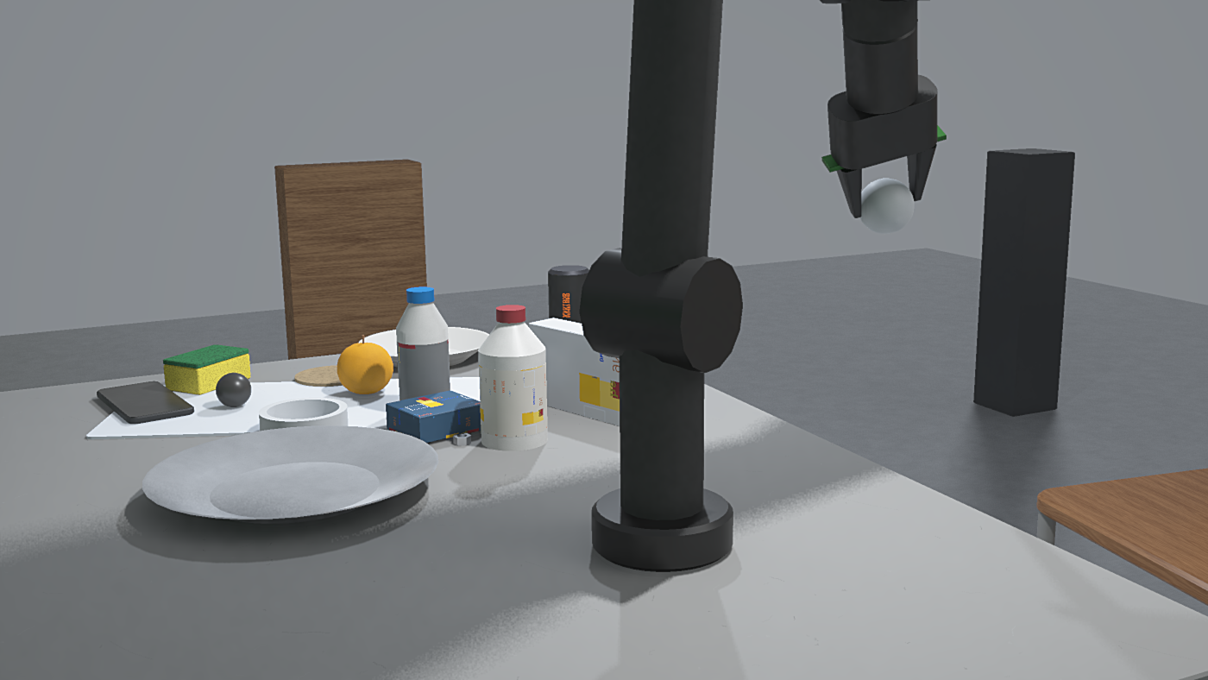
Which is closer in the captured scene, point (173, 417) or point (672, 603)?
point (672, 603)

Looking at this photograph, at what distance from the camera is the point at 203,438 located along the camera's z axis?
1328 mm

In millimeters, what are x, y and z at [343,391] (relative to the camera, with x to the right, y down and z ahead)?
(-311, 61, 1497)

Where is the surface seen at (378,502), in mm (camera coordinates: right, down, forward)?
(-204, 147, 1131)

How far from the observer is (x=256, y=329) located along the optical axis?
17.974ft

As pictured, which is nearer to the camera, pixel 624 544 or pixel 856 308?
pixel 624 544

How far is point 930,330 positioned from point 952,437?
5.022 ft

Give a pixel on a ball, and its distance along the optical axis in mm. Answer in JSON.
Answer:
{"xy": [233, 389], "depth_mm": 1414}

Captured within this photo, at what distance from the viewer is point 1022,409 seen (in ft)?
13.243

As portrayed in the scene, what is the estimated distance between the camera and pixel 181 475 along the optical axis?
45.91 inches

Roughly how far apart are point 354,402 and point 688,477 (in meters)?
0.587

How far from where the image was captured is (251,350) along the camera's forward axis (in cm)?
507.7

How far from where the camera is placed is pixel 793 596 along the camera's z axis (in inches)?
36.42

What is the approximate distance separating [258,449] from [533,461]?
0.899 ft

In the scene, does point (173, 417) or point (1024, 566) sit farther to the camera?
point (173, 417)

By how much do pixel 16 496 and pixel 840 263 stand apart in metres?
6.120

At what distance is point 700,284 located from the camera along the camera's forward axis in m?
0.932

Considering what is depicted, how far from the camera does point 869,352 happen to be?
4.912m
